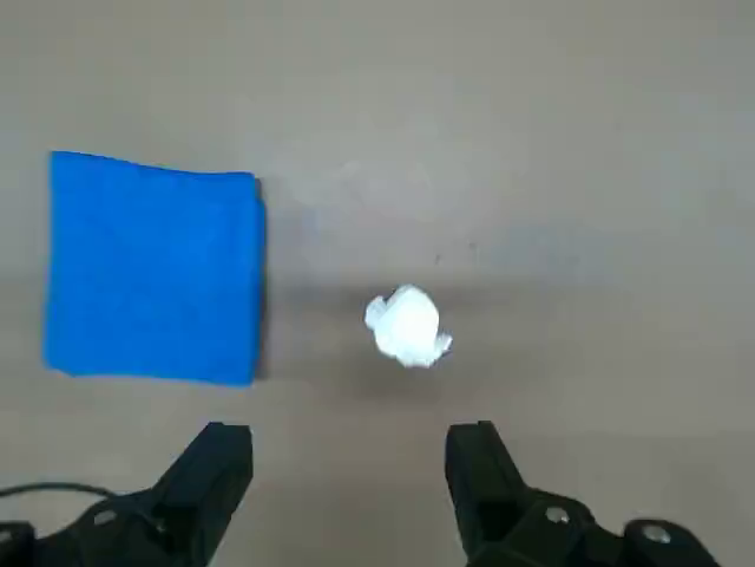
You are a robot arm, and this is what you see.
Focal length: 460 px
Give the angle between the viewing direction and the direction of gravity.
about 6 degrees
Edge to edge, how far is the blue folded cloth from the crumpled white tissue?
about 91 mm
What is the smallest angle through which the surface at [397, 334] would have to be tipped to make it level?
about 10 degrees
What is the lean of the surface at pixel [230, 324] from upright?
about 86 degrees
